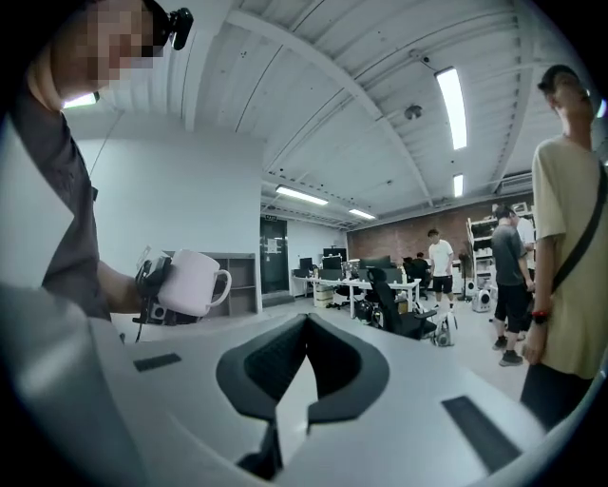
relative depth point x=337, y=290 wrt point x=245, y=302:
2.03 m
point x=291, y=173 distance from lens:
2.59 m
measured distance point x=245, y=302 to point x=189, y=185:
1.33 m
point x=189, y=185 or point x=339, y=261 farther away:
point x=339, y=261
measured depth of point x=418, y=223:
4.09 m
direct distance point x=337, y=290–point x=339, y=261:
0.85 m
